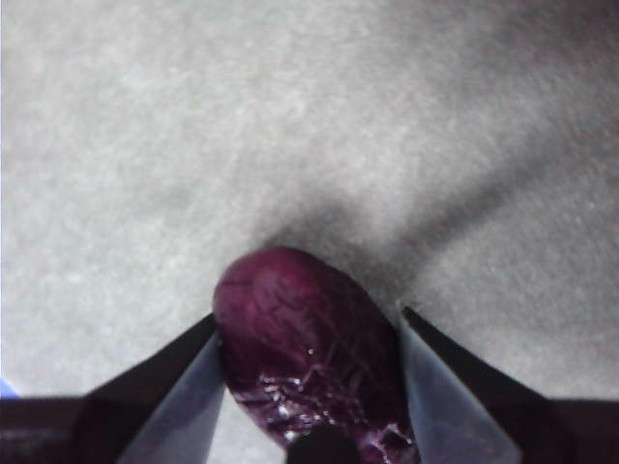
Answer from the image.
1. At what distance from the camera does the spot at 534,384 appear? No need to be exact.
6 in
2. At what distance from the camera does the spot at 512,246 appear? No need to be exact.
5 in
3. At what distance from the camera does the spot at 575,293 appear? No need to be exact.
5 in
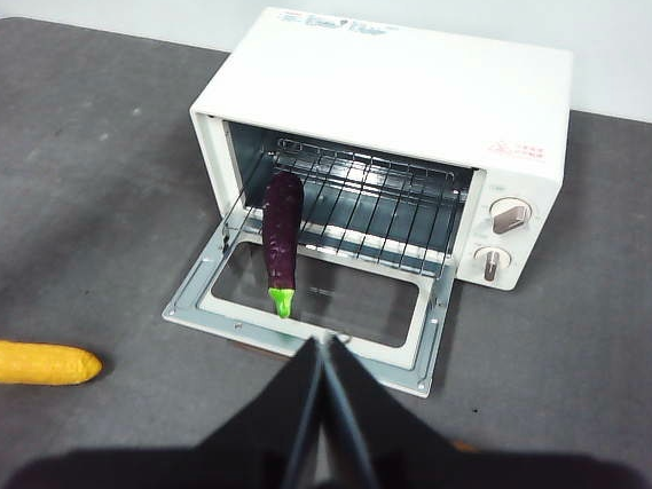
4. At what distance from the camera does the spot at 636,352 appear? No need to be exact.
22 in
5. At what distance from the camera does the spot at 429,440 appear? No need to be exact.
3 in
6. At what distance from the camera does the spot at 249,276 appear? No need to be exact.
25 in
